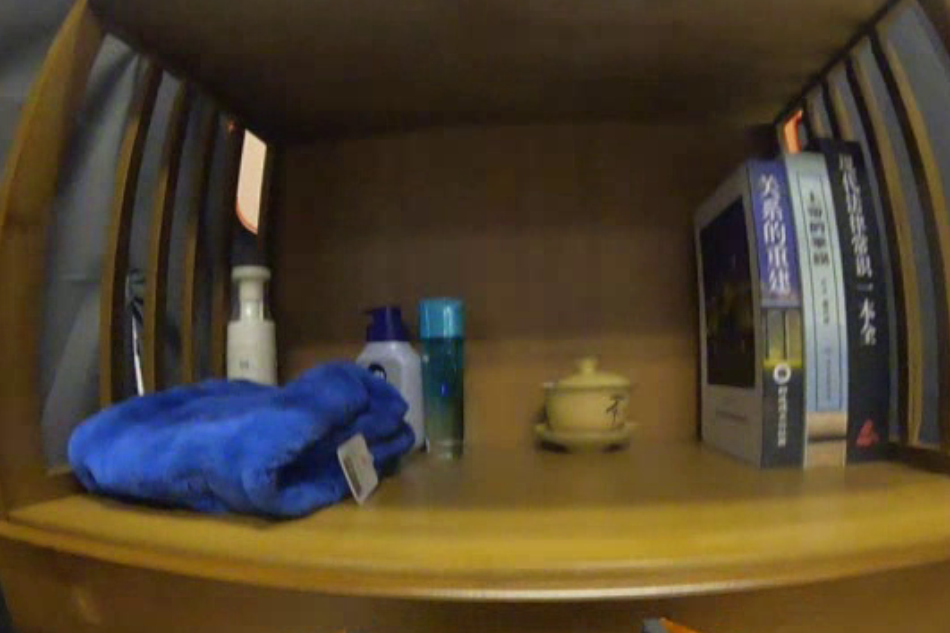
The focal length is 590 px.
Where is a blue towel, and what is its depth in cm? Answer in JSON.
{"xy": [237, 438], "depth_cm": 26.5}
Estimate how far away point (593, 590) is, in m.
0.20
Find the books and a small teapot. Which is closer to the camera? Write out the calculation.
Books: at (800, 312), depth ≈ 37.1 cm
Small teapot: at (585, 405), depth ≈ 48.1 cm
Compare the depths: 37.1 < 48.1
Closer to the camera: books
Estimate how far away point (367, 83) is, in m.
0.46
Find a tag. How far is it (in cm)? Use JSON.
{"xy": [358, 467], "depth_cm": 33.9}
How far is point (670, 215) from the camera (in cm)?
56.5
